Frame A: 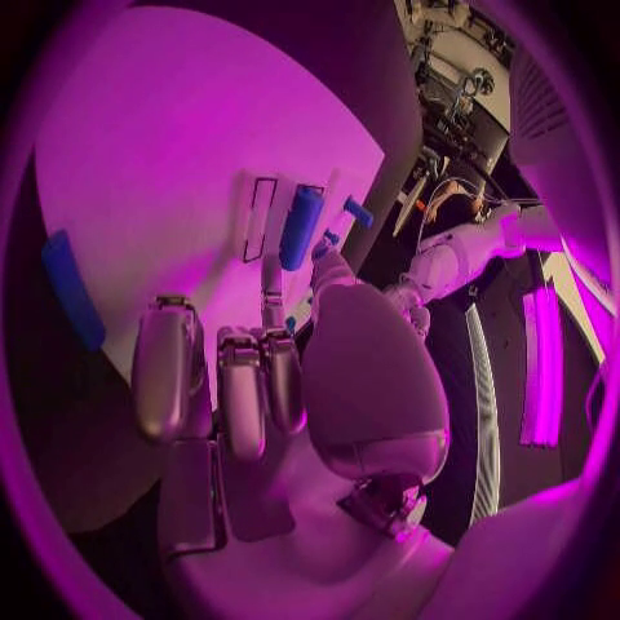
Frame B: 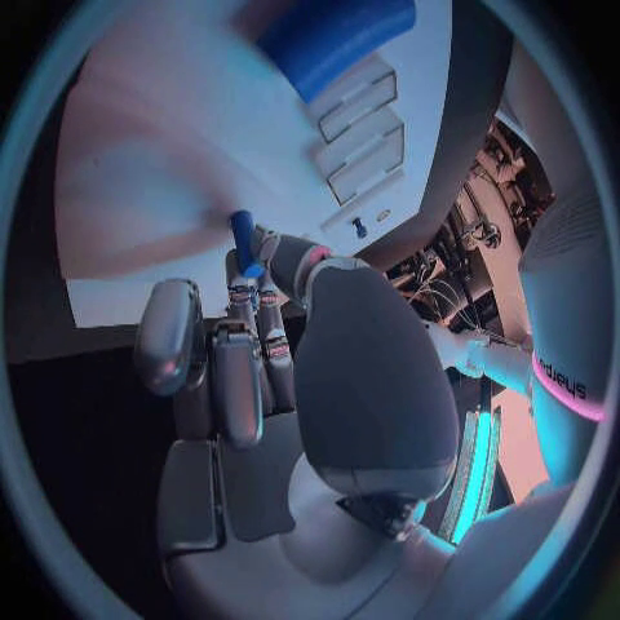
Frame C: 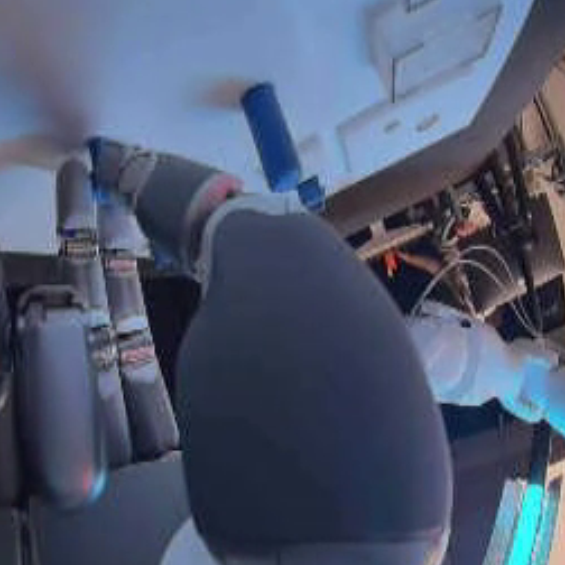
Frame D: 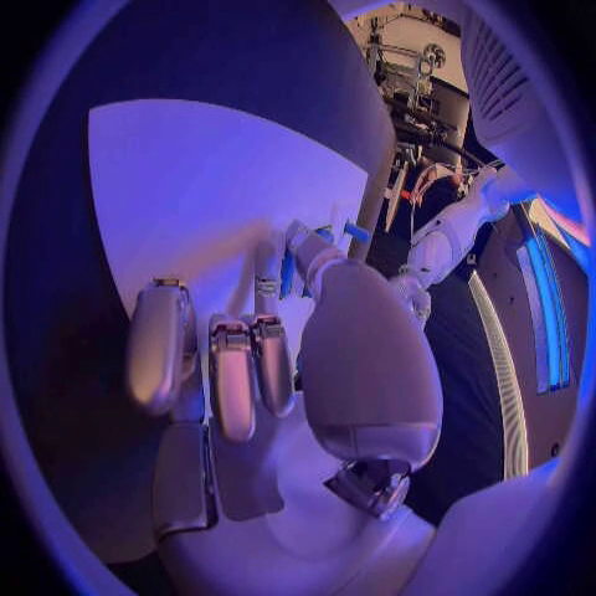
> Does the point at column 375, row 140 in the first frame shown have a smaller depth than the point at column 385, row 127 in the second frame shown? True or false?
False
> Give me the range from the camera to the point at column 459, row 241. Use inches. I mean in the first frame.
11.7 inches
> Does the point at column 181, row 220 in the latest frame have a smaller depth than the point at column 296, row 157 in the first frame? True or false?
True
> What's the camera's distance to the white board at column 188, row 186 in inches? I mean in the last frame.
2.7 inches
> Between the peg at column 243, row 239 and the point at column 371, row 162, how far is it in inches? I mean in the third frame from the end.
4.4 inches
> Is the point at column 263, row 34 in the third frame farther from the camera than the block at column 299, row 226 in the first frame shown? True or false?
False
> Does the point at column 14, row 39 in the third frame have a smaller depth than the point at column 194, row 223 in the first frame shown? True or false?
True
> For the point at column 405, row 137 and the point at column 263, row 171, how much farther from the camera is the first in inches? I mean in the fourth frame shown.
13.6 inches
